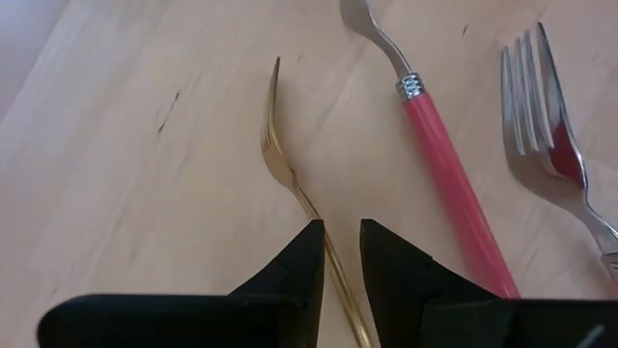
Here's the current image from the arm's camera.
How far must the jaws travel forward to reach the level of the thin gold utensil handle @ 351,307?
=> Approx. 0.7 cm.
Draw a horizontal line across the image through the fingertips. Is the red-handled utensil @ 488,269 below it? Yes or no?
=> Yes.
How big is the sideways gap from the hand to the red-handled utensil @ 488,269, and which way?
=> Right by 5.5 cm.
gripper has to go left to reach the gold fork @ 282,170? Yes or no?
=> Yes.
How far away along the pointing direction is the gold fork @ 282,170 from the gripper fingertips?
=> Approx. 3.1 cm.
